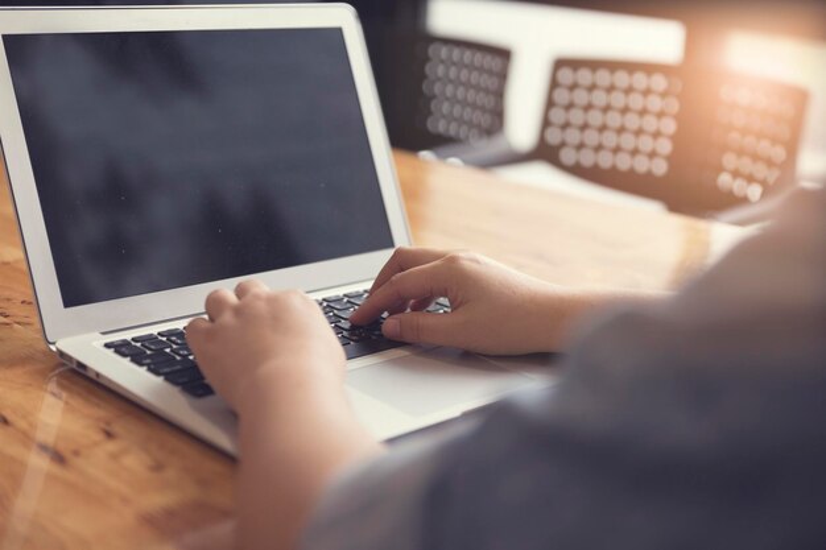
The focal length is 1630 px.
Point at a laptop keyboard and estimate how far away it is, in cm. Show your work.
Pixel: (190, 377)
Endpoints: (108, 348), (449, 309)
Apparent size = √((449 − 108)² + (348 − 309)²) = 343 px
Actual size ≈ 23.6 cm
Distance = focal length × actual size ÷ apparent size = 1630 × 23.6 ÷ 343 = 112.2 cm
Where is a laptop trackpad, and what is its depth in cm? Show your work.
Pixel: (434, 380)
Endpoints: (347, 383), (531, 379)
Apparent size = √((531 − 347)² + (383 − 379)²) = 184 px
Actual size ≈ 12.4 cm
Distance = focal length × actual size ÷ apparent size = 1630 × 12.4 ÷ 184 = 109.8 cm
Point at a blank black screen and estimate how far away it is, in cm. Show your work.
Pixel: (193, 156)
Endpoints: (27, 143), (372, 166)
Apparent size = √((372 − 27)² + (166 − 143)²) = 346 px
Actual size ≈ 26.1 cm
Distance = focal length × actual size ÷ apparent size = 1630 × 26.1 ÷ 346 = 123.0 cm
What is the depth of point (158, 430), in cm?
103.5
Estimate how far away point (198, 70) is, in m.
1.25
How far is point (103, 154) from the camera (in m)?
1.18
